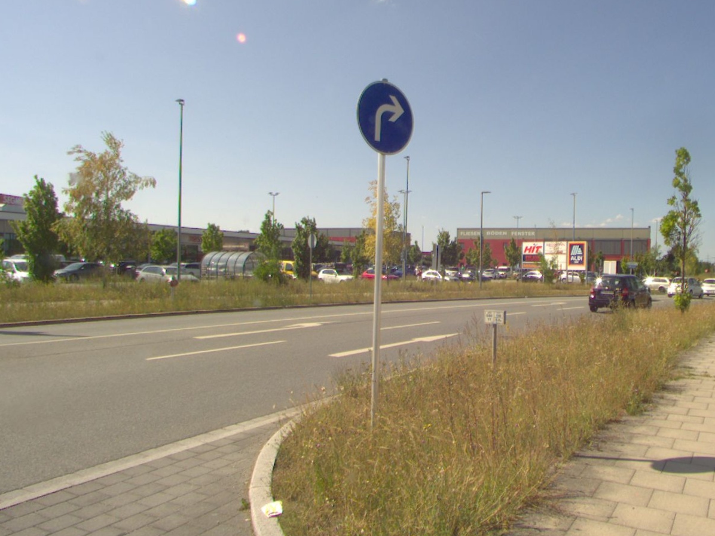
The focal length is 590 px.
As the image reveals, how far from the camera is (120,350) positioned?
34.5ft

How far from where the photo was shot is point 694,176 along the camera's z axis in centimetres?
1858

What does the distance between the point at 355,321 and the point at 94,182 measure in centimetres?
1452

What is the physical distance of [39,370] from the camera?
8.65 meters

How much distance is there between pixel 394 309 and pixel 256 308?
5.00m

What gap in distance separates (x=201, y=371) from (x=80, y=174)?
1860cm

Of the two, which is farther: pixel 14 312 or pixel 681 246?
pixel 681 246

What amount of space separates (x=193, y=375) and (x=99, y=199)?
61.7 ft

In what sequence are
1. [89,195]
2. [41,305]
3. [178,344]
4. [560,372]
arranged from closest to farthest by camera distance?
[560,372]
[178,344]
[41,305]
[89,195]

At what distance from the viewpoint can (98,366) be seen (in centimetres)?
910

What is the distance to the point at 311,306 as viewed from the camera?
2313 cm

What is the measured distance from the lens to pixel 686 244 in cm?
1860

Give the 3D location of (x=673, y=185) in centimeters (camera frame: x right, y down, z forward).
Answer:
(1071, -269, 1869)

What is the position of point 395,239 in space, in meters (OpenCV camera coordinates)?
(2.63, -1.84, 39.47)

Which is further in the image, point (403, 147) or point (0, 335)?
point (0, 335)

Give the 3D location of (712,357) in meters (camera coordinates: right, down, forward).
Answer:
(6.39, 1.56, 9.84)

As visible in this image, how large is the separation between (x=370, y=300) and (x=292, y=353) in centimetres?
1588

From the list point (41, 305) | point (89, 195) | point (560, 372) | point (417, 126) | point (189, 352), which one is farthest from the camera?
point (89, 195)

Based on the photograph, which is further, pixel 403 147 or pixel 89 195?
pixel 89 195

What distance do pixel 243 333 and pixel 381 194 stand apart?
87.8ft

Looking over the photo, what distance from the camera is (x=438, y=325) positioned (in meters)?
15.9

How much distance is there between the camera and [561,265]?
5381 centimetres

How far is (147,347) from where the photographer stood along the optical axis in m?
11.0
